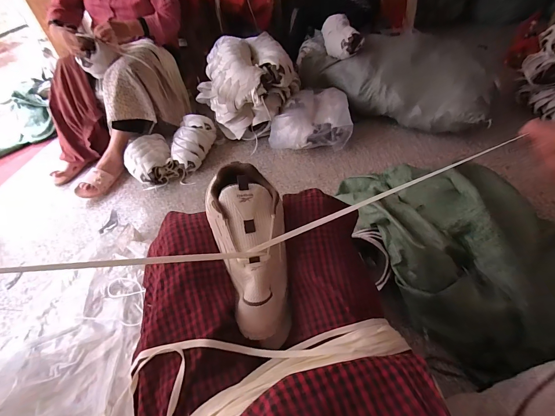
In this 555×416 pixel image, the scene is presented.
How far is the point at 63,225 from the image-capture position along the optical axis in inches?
43.39

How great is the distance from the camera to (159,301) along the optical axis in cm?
41.1

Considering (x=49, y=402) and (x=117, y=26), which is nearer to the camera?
(x=49, y=402)

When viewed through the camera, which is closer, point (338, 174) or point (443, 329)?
point (443, 329)

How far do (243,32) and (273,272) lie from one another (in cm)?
184.9

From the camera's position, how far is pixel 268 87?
1161 millimetres

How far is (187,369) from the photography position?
1.169 feet

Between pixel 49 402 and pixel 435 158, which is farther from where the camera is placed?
pixel 435 158

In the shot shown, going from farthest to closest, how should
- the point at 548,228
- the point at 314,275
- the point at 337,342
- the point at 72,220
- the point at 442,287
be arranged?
the point at 72,220, the point at 548,228, the point at 442,287, the point at 314,275, the point at 337,342

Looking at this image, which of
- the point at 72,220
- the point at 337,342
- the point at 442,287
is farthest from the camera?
the point at 72,220

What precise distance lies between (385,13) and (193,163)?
5.379ft

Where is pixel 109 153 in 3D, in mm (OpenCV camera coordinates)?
(-688, -226, 1195)

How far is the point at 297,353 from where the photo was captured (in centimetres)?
37.8

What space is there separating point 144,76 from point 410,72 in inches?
44.68

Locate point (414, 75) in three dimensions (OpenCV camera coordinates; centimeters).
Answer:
(61.0, -58.9, 122.8)

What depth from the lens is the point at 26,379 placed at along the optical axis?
2.283 feet

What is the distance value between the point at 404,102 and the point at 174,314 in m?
1.266

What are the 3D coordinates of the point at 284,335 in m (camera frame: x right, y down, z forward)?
(0.011, 0.195, 0.447)

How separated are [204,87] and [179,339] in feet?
3.935

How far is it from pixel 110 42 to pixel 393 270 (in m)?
1.316

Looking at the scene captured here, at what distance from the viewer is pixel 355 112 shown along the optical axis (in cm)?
135.5

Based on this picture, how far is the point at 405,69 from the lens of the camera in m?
1.237

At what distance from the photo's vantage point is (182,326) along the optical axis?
389 millimetres
